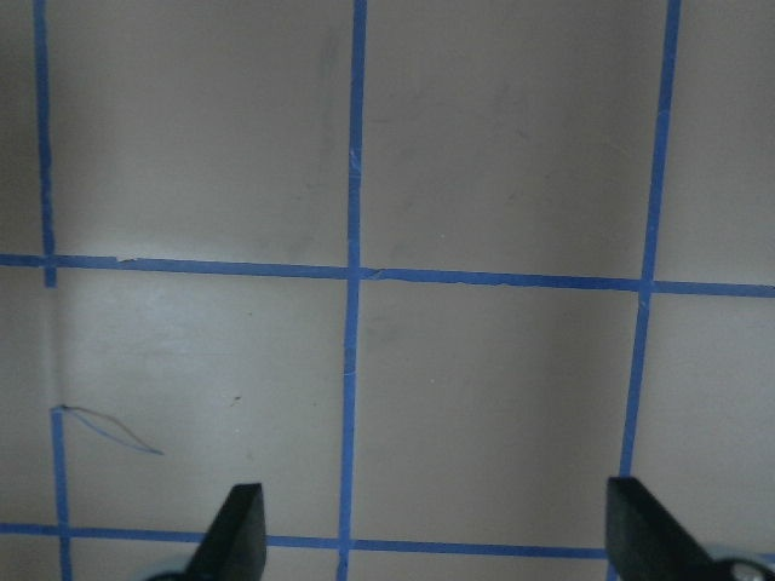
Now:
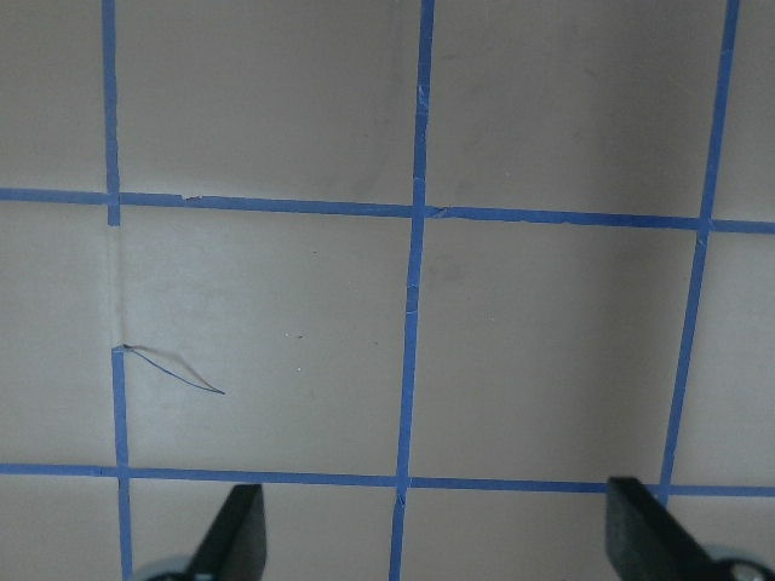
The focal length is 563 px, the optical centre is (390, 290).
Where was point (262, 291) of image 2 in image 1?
[198, 352]
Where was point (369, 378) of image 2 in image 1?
[308, 439]
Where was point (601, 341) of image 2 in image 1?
[543, 403]
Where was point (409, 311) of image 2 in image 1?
[347, 373]
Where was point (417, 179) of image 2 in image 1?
[351, 242]
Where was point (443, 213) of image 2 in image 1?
[379, 275]
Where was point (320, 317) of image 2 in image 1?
[257, 379]
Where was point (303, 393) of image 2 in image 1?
[241, 455]
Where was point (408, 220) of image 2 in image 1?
[343, 282]
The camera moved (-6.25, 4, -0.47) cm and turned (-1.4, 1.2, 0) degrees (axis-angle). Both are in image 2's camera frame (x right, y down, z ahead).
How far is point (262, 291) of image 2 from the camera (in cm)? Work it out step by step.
Match in image 1: (198, 352)
Lens distortion: small
Without the rotation = (198, 352) rotated by (1.4, -1.2, 0) degrees = (185, 339)
Parallax in x = 185 − 262 = -77 px
Pixels from centre = 185 − 390 = -205 px
Depth = (focal length × move right − pixels from centre × move ahead) / parallax = (563 × (-6.25) − (-205) × (-0.47)) / (-77) = (-3518.75 − 96.35) / (-77) = -3615.1 / (-77) = 46.9 cm
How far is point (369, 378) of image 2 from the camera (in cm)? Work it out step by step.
Match in image 1: (308, 439)
Lens distortion: small
Without the rotation = (308, 439) rotated by (1.4, -1.2, 0) degrees = (296, 425)
Parallax in x = 296 − 369 = -73 px
Pixels from centre = 296 − 390 = -94 px
Depth = (focal length × move right − pixels from centre × move ahead) / parallax = (563 × (-6.25) − (-94) × (-0.47)) / (-73) = (-3518.75 − 44.18) / (-73) = -3562.93 / (-73) = 48.8 cm
